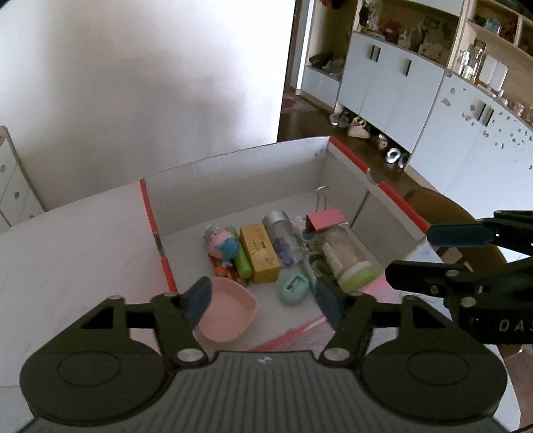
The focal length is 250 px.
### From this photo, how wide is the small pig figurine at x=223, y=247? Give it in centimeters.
3.8 centimeters.

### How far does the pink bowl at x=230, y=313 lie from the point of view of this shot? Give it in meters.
0.271 meters.

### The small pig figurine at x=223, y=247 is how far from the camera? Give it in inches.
11.1 inches.

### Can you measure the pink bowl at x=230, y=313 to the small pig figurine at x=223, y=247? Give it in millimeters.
77 millimeters.

